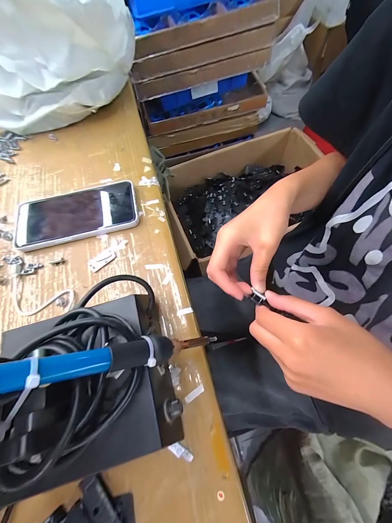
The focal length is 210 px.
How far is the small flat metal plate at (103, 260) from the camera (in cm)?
27.2
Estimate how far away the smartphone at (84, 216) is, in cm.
29.8
